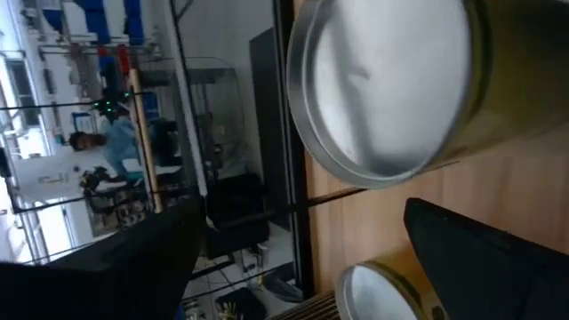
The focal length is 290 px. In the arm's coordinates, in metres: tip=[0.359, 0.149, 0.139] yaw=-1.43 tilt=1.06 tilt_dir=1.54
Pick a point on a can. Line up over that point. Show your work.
Can: pixel (384, 288)
Spot straight below the gripper: (504, 169)
Offset right in the picture: about -0.011 m
Offset up in the picture: about -0.058 m
Picture right, in the arm's axes = (cos(yaw), sin(yaw)) = (cos(-1.43), sin(-1.43)) = (0.140, -0.990)
Picture up, in the arm's axes = (-sin(yaw), cos(yaw)) = (0.990, 0.140)
Move = offset right * picture right + offset up * picture up = -0.011 * (0.140, -0.990) + (-0.058) * (0.990, 0.140) = (-0.059, 0.003) m
Goal = tip + move = (0.359, 0.149) + (-0.059, 0.003) = (0.300, 0.152) m
Distance to move = sqrt((-0.059)^2 + 0.003^2) = 0.059 m
Lined up before moving (within 0.02 m)? 0.059 >= 0.02, so no
